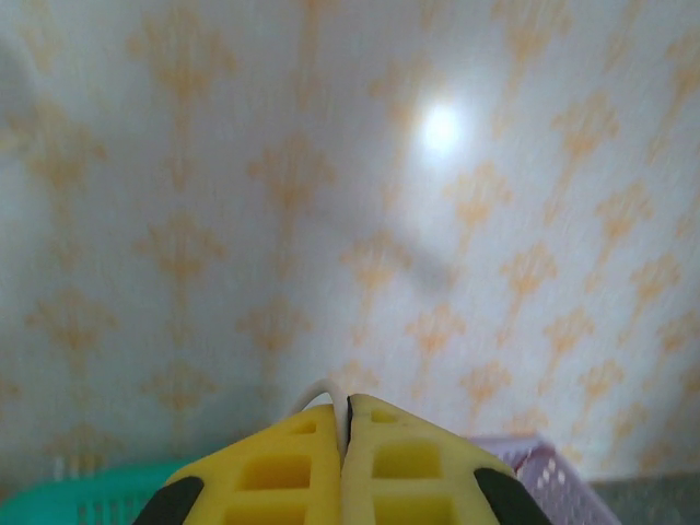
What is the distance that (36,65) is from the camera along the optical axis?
0.762 ft

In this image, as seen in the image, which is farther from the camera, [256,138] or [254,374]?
[254,374]

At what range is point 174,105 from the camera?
10.06 inches

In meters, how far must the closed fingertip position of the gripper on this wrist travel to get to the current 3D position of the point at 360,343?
0.277

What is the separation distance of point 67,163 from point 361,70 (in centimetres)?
18.9

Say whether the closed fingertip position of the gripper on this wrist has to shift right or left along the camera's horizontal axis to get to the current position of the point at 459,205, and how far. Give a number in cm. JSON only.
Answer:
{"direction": "right", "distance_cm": 8.7}

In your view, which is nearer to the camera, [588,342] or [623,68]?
[623,68]

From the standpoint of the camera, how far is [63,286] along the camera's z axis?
0.290 meters

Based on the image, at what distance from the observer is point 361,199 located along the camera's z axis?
0.309 metres

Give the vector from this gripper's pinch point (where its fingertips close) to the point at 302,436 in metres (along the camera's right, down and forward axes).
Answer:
(-0.008, -0.005, -0.020)

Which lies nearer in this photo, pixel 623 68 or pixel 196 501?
pixel 196 501

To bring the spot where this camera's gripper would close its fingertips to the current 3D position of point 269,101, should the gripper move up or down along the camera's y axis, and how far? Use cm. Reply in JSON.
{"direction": "up", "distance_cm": 13.5}

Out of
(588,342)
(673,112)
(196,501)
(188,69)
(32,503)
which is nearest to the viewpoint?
(196,501)

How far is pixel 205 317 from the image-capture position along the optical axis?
325 mm

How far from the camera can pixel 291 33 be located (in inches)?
9.90

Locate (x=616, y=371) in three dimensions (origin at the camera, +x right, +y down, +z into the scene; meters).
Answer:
(0.293, 0.116, 0.461)

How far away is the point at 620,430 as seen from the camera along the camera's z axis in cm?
51.1

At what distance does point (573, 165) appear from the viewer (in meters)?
0.333

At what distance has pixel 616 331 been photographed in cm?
43.1

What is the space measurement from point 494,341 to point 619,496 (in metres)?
0.313

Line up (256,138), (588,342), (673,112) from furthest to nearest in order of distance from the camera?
(588,342), (673,112), (256,138)

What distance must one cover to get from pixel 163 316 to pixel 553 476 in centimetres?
42.2

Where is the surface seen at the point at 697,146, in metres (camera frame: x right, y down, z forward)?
(0.288, -0.096, 0.349)

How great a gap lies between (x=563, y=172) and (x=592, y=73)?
71 millimetres

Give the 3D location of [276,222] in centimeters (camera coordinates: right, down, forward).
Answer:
(-4.8, -2.9, 30.3)

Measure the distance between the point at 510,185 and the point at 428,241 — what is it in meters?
0.075

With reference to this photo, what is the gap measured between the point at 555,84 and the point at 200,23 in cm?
23.7
